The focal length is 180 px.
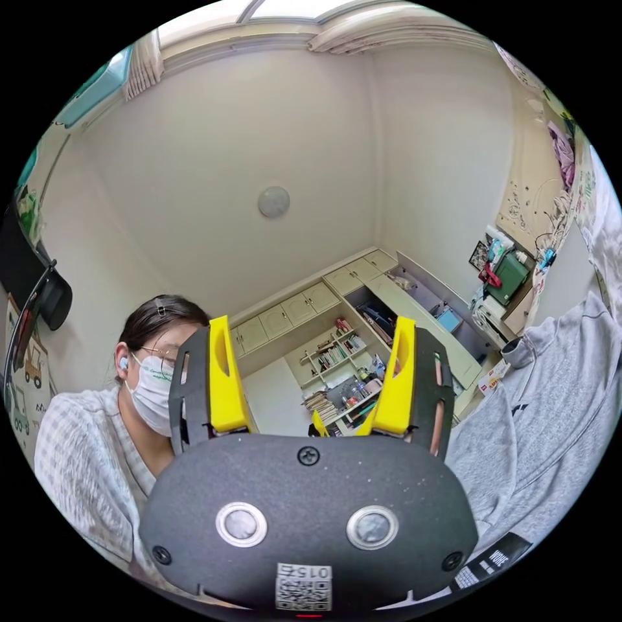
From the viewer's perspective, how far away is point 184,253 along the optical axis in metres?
2.00

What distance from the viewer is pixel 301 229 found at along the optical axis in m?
2.64

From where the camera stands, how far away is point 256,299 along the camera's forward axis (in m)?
3.12

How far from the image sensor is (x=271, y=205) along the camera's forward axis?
2.17 m

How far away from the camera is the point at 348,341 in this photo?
124.74 inches

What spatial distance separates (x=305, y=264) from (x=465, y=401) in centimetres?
325.4

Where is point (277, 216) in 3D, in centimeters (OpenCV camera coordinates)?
(-47.4, -138.8, 232.3)

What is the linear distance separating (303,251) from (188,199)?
6.253ft

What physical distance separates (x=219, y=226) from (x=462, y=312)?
3798 mm

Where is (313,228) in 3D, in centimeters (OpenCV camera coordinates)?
(3.1, -137.7, 271.5)

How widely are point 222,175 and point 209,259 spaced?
1126 mm

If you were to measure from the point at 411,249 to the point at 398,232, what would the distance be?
373mm

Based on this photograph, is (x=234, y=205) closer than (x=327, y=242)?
Yes

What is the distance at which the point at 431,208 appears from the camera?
6.693 feet

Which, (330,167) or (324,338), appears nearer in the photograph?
(330,167)

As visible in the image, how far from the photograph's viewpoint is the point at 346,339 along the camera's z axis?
10.515 ft

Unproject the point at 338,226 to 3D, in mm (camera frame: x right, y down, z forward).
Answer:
(467, -1518, 2900)

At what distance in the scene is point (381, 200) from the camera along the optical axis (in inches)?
110.92

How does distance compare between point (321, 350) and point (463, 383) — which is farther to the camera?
point (321, 350)

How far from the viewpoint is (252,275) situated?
2.78m

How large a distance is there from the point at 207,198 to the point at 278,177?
0.93 m
